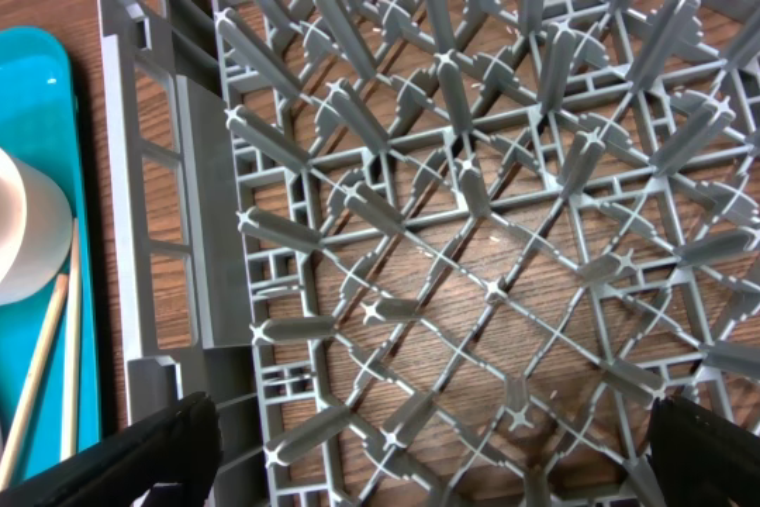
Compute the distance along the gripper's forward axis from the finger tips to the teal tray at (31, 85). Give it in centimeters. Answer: 30
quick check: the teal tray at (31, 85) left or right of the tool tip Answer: left
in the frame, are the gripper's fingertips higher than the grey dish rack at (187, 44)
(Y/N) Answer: N
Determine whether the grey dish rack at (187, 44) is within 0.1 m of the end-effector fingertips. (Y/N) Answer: N
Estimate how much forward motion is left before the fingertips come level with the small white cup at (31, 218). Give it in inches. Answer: 8
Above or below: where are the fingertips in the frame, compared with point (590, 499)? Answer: above
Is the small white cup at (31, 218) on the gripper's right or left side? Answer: left
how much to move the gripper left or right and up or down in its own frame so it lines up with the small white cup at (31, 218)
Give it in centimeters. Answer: left by 26, then down by 3
